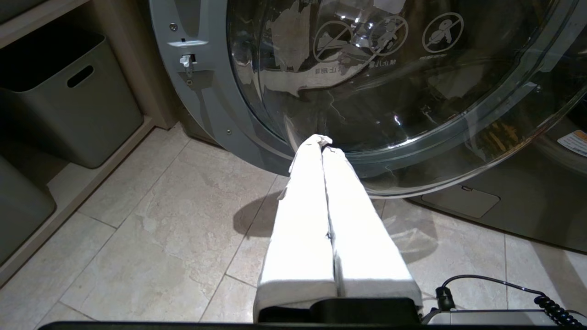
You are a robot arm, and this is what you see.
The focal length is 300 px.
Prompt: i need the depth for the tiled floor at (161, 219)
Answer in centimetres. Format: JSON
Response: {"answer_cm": 87.4}

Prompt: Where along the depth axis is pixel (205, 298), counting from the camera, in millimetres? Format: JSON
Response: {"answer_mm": 738}

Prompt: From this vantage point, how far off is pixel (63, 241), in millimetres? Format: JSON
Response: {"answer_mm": 830}

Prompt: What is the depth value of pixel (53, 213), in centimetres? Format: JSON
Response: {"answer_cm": 84.3}

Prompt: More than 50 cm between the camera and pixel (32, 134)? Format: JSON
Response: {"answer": true}

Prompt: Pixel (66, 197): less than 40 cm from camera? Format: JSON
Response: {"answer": false}

